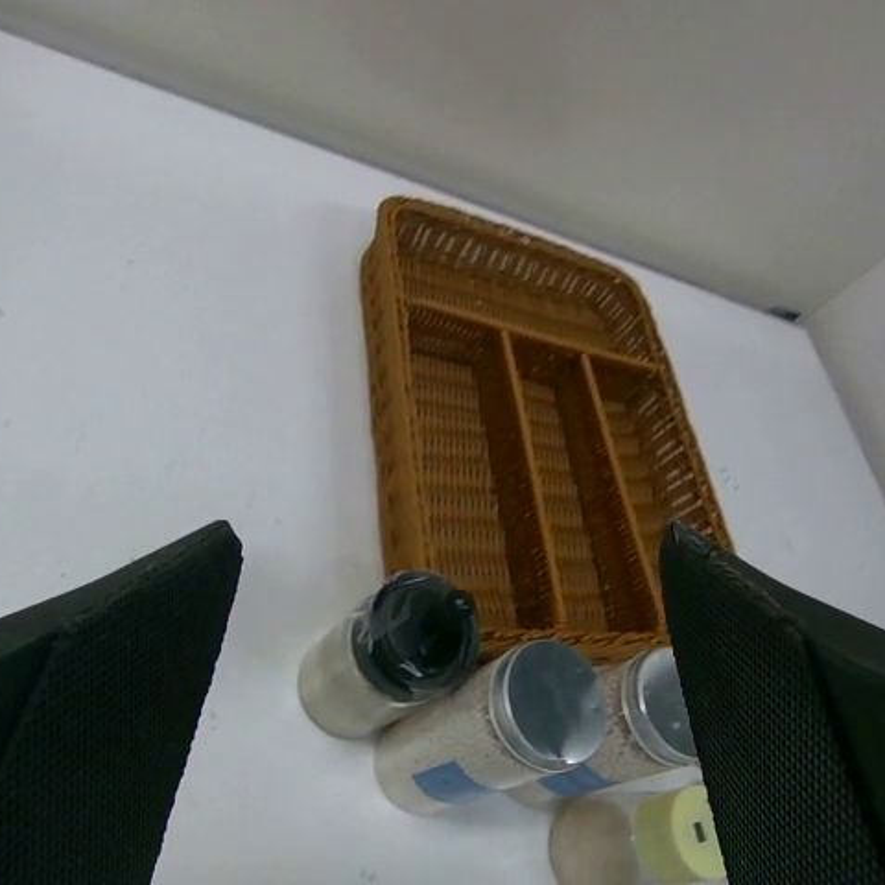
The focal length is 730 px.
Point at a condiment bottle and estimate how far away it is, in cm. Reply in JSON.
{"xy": [402, 649], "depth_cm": 34.7}
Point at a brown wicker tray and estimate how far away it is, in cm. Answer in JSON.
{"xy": [476, 419], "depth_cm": 59.8}
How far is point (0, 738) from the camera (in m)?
0.074
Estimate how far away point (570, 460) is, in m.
0.628
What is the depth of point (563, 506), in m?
0.596
